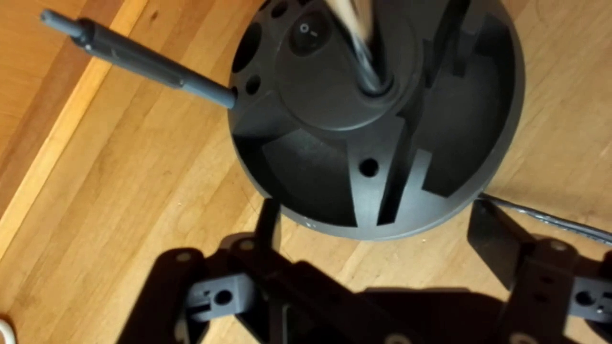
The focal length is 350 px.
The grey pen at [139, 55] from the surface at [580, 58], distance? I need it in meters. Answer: about 0.237 meters
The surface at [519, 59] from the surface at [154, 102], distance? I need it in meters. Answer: about 0.268 meters
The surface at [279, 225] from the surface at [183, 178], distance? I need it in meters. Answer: about 0.163 meters
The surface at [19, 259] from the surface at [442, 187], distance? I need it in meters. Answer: about 0.380 meters
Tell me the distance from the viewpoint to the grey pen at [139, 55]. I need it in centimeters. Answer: about 14.4 centimeters
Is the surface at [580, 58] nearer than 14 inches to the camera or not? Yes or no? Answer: yes
